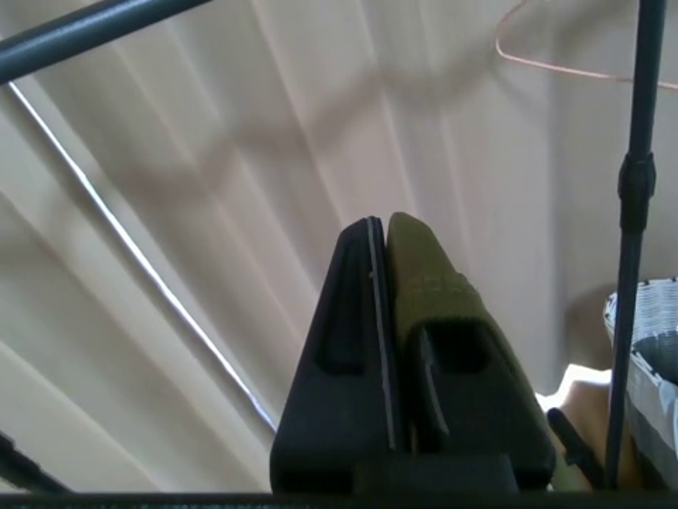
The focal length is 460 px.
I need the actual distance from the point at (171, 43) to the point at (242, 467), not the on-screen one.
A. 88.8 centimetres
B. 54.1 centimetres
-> A
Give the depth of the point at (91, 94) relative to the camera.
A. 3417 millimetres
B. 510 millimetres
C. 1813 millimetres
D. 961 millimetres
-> B
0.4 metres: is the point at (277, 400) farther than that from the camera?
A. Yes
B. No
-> A
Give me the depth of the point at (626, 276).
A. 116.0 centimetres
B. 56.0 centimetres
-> B
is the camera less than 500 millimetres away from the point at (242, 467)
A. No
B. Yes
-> A
